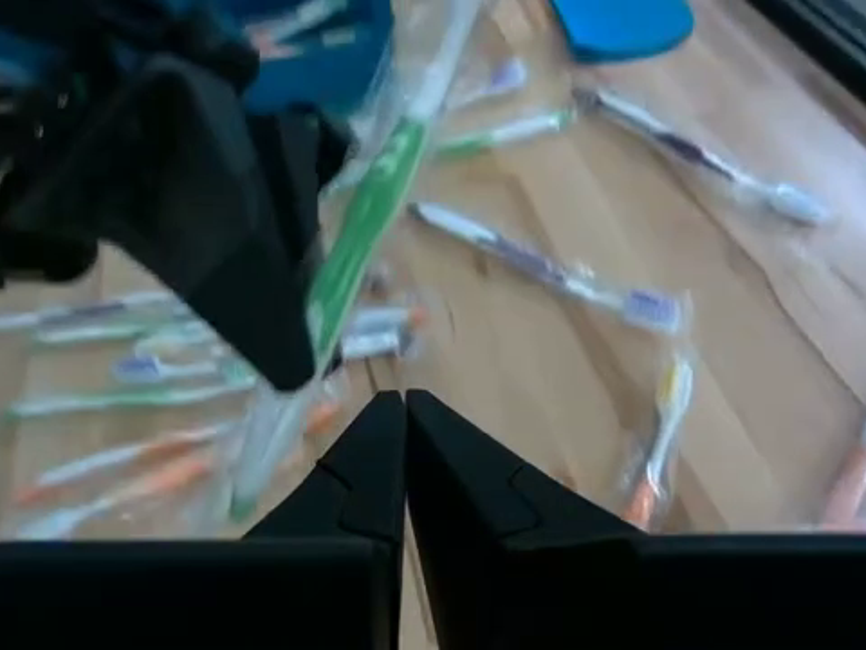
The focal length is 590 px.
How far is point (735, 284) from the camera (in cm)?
33.1
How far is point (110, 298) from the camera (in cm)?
41.1
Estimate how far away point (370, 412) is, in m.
0.095
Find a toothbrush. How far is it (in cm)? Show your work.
Location: (646, 307)
Edges: (419, 219), (683, 323)
Size in the image = sqrt((683 - 419)^2 + (323 - 219)^2) = 284 px
True size: about 17.2 cm
Distance = focal length * true size / size in the image = 590 * 17.2 / 284 = 35.7 cm
